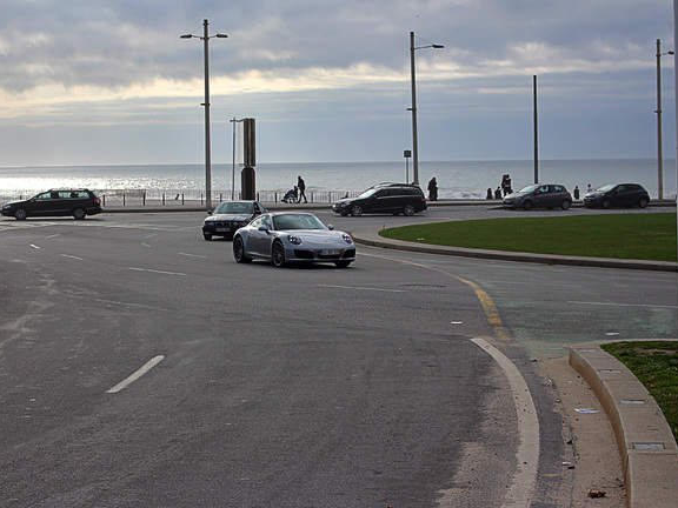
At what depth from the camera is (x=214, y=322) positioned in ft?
41.1

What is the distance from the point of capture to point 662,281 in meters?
18.0

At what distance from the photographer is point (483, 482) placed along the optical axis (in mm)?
5692

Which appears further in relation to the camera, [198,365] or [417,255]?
[417,255]

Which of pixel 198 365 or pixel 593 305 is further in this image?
pixel 593 305

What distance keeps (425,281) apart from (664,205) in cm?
4690

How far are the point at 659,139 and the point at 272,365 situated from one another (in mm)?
59853

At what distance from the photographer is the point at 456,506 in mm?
5250

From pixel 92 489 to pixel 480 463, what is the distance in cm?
254

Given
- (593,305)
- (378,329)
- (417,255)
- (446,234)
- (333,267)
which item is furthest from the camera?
(446,234)

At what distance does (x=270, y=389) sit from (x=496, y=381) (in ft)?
7.16

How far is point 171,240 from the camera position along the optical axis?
31.2 meters

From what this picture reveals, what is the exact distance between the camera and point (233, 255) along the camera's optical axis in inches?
965

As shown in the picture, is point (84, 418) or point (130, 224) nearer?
point (84, 418)

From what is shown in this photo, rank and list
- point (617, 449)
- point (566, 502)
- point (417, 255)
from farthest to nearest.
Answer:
point (417, 255) → point (617, 449) → point (566, 502)

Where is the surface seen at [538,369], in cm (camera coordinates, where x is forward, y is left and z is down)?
(925, -205, 119)

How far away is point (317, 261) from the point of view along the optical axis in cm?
2098

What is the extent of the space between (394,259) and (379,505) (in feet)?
61.5

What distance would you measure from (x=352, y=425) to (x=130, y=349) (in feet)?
14.1

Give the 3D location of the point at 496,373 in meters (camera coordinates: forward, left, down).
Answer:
(9.03, -1.58, 1.20)

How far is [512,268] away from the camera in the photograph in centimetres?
2110

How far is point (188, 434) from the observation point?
674 centimetres

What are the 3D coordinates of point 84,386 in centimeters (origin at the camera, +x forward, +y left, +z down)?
(850, 242, 126)
